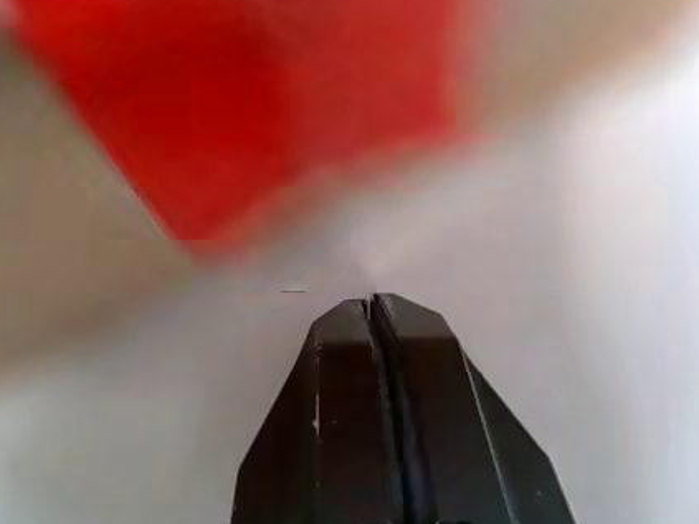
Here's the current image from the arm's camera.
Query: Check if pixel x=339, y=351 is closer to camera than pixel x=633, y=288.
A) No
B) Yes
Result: B
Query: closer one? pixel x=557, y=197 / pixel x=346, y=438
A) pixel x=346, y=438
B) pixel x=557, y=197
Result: A
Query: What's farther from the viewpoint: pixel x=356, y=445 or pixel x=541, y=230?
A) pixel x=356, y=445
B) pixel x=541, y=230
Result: B
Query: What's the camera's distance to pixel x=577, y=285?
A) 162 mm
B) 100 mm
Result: B
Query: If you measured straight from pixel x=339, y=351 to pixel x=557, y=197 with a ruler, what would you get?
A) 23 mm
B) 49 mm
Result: B
